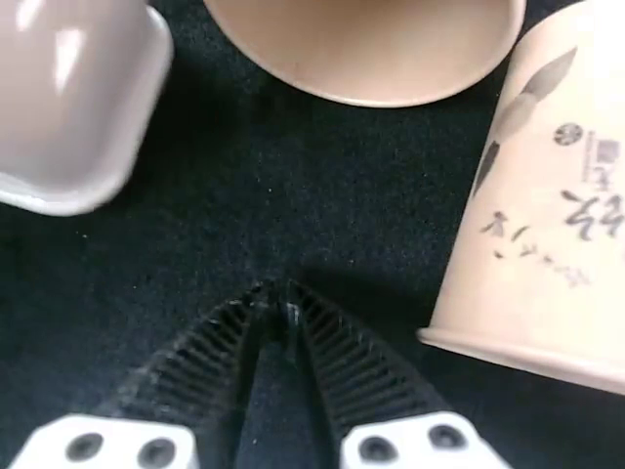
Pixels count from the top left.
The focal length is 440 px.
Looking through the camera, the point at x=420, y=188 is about 16.6 centimetres away.
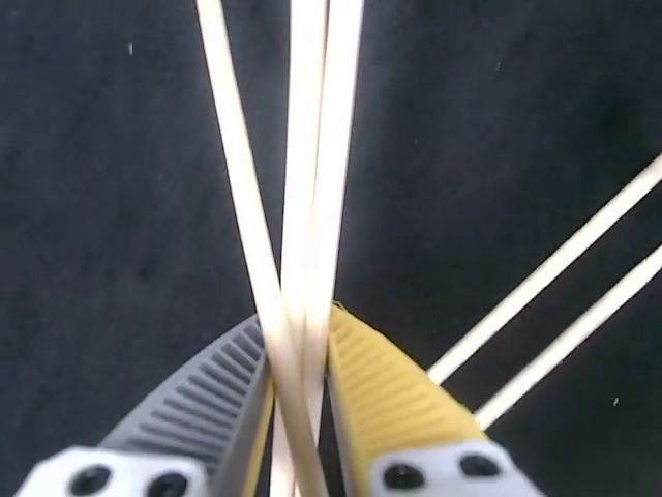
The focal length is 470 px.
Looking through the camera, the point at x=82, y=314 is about 15.2 centimetres away.
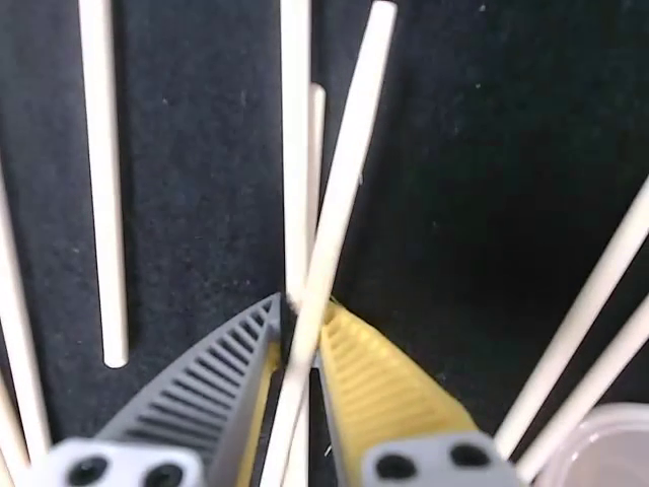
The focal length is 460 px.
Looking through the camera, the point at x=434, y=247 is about 11.1 centimetres away.
